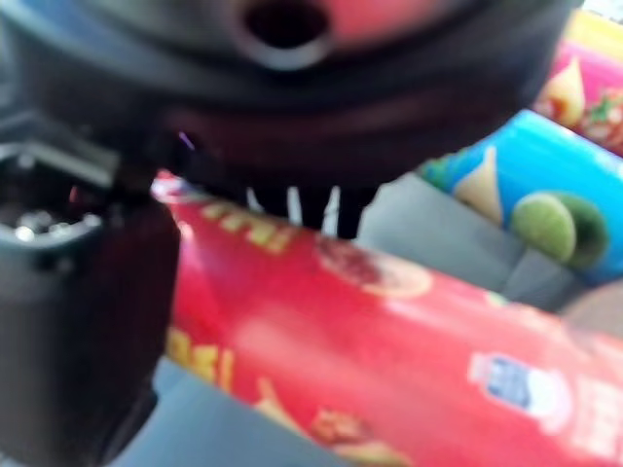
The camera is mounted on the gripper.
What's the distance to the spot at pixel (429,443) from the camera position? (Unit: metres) 0.062m
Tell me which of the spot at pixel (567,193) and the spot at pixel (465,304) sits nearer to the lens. the spot at pixel (465,304)
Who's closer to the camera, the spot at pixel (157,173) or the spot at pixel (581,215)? the spot at pixel (157,173)
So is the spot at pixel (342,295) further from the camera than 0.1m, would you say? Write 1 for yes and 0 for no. 0
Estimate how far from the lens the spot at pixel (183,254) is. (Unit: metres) 0.082m
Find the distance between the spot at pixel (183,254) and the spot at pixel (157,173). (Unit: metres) 0.027m
